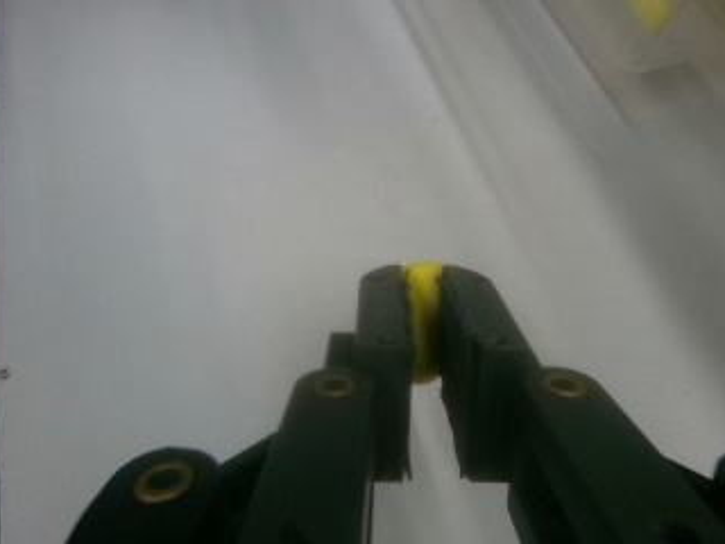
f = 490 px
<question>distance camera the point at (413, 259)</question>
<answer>0.151 m.</answer>
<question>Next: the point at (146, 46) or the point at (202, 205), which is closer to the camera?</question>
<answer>The point at (202, 205).</answer>
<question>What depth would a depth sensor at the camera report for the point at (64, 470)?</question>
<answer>0.125 m.</answer>
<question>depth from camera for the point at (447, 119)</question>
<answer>0.174 m.</answer>
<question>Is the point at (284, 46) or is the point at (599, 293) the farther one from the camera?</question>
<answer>The point at (284, 46).</answer>
